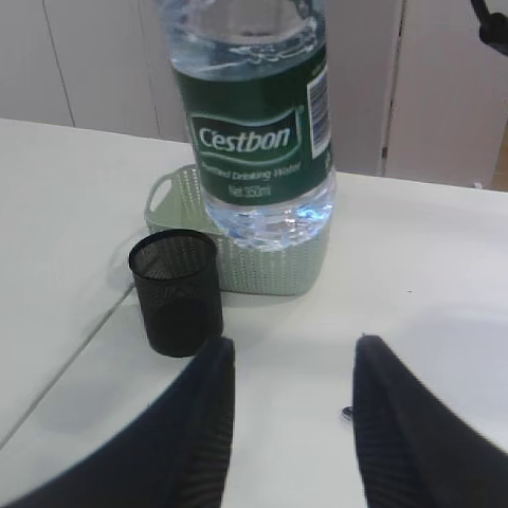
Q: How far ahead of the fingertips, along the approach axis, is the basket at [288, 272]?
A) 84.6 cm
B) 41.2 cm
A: B
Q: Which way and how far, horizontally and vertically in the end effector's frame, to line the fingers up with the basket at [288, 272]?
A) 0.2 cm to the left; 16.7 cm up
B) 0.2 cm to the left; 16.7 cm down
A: B
